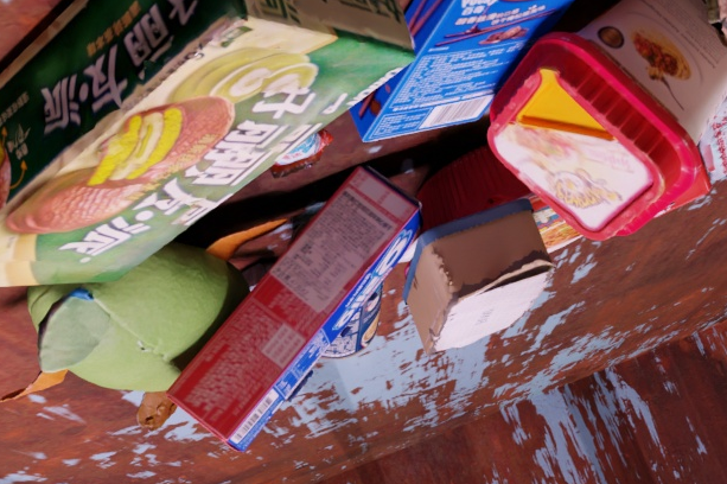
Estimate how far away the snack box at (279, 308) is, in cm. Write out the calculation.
Opposite edges: (399, 189), (201, 425)
Actual size ≈ 21.2 cm
Size in pixels = √((399 - 201)² + (425 - 189)²) = 308 px
Focal length ≈ 1090 px
Distance = focal length · actual size / size in pixels = 1090 · 21.2 / 308 = 75.0 cm
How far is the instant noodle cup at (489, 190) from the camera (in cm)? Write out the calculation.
Opposite edges: (456, 159), (554, 251)
Actual size ≈ 10.6 cm
Size in pixels = √((554 - 456)² + (251 - 159)²) = 134 px
Distance = focal length · actual size / size in pixels = 1090 · 10.6 / 134 = 86.2 cm
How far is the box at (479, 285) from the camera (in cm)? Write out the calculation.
Opposite edges: (406, 304), (547, 252)
Actual size ≈ 11.0 cm
Size in pixels = √((547 - 406)² + (304 - 252)²) = 150 px
Distance = focal length · actual size / size in pixels = 1090 · 11.0 / 150 = 79.9 cm
